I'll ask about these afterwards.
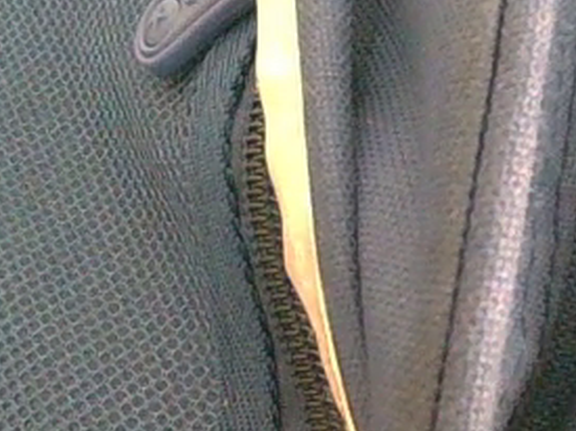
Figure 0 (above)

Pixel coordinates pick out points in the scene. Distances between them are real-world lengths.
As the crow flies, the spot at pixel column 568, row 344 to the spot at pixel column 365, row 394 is 28 millimetres.
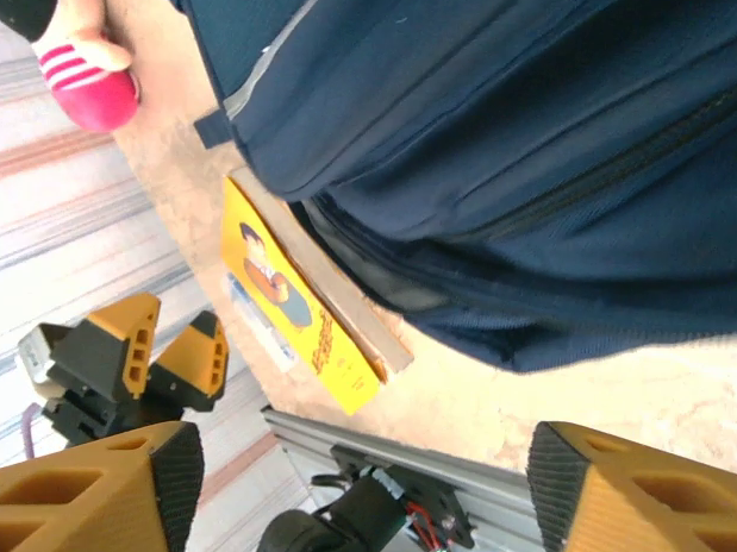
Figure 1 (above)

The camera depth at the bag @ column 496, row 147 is 152 millimetres.
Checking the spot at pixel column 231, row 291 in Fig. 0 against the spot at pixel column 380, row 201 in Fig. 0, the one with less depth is the spot at pixel column 380, row 201 in Fig. 0.
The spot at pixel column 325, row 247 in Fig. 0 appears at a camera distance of 89 millimetres.
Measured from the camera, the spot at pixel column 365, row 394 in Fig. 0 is 83 millimetres away.
